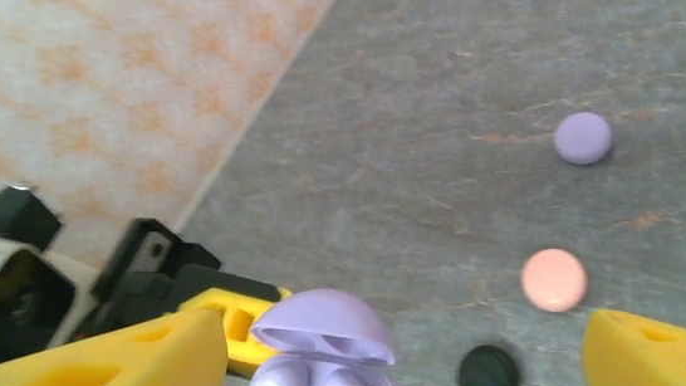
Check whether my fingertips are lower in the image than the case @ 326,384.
No

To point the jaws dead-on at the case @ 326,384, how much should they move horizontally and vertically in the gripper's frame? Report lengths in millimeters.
23 mm to the left; 55 mm down

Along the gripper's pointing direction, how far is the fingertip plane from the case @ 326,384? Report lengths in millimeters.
Roughly 31 mm

